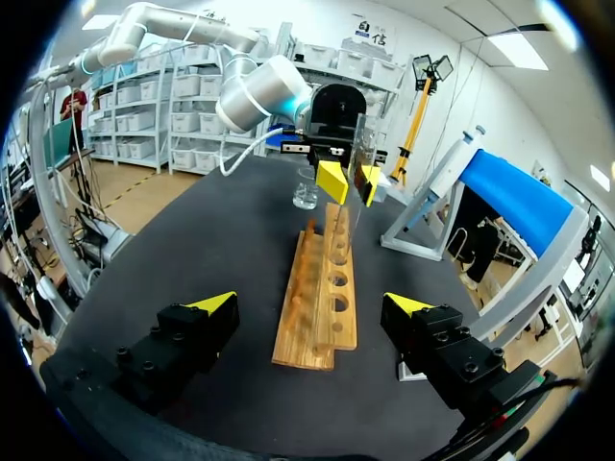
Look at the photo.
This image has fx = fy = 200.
**Which is nearer in depth, the spot at (194, 150) or the tube seen at (360, 158)?**
the tube seen at (360, 158)

**What distance is the rack seen at (322, 299) from the camera at? (in cm)**
about 17.7cm

**Distance, the tube seen at (360, 158) to the rack seen at (322, 299)? (in cm)**
about 12.7cm

**Is the spot at (290, 341) or the spot at (391, 82) the nearer one?**
the spot at (290, 341)

**Tell me the distance between the spot at (154, 137) and the spot at (290, 341). (in cm)**
about 325.4cm

**Between the spot at (154, 137) and the spot at (213, 251), which is at greater depth?**
the spot at (154, 137)

**which one is more distant the spot at (230, 227) or the spot at (230, 342)**
the spot at (230, 227)

